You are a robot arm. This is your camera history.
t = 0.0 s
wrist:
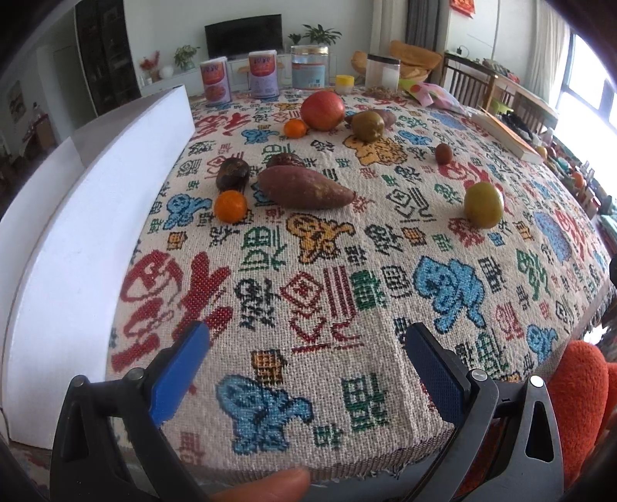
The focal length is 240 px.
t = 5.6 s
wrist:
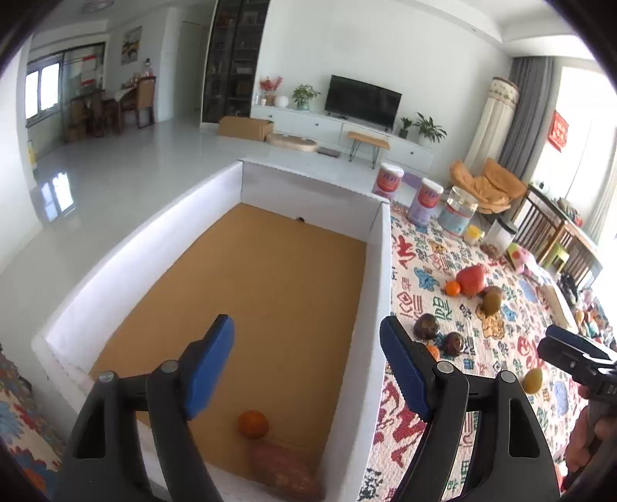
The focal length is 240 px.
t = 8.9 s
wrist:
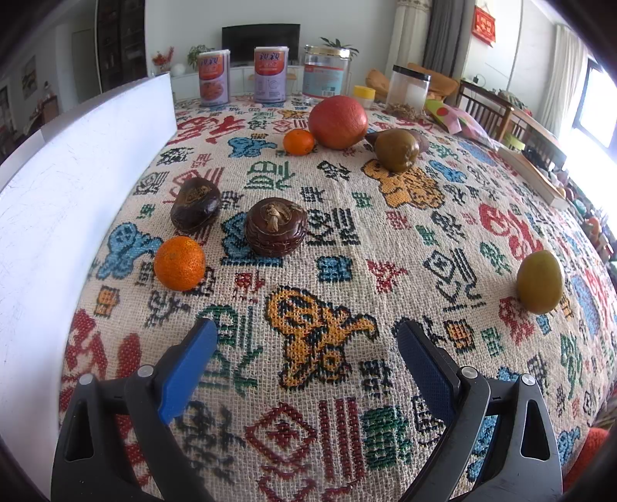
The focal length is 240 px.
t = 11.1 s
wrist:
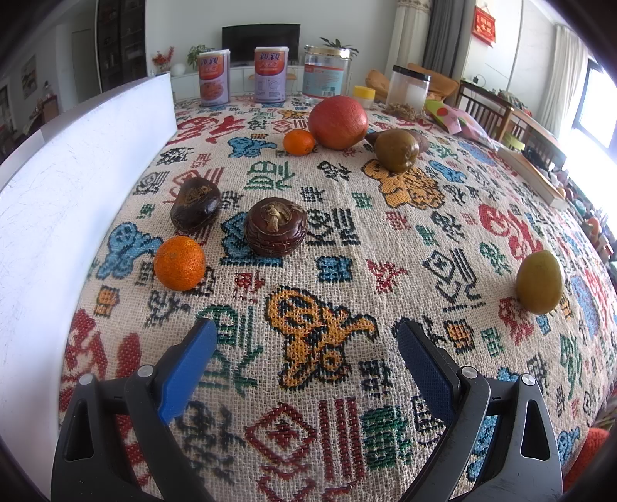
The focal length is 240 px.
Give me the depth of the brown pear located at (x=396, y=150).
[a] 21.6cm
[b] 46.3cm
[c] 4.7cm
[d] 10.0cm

a

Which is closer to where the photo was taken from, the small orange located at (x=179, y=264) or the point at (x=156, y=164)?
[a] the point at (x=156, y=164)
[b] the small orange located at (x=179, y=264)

b

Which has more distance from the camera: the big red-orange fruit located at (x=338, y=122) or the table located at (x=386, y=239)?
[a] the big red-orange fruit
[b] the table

a

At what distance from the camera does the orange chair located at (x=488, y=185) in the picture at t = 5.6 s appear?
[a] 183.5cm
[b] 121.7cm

a

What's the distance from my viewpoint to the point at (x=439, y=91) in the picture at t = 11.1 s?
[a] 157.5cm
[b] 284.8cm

a

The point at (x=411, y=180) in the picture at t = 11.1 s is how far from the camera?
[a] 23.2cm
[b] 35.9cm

a

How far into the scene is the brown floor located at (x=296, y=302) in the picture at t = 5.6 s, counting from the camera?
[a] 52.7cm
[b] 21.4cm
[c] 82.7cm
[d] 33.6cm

d

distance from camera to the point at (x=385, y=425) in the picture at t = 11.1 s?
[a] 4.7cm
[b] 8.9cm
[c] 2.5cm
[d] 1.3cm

b

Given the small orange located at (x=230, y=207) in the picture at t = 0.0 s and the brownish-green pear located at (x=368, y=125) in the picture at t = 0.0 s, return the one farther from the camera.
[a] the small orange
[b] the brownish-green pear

b

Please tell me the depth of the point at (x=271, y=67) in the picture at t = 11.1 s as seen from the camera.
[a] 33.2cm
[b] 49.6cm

a

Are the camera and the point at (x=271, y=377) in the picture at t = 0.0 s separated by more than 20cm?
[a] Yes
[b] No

b

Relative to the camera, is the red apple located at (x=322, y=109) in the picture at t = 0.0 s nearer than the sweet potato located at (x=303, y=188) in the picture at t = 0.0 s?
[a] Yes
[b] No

b

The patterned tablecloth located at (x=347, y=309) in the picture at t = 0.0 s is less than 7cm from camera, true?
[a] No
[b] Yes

a

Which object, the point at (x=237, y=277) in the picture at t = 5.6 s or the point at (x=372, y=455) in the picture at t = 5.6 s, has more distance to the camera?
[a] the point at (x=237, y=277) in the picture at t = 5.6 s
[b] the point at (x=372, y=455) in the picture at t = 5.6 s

a

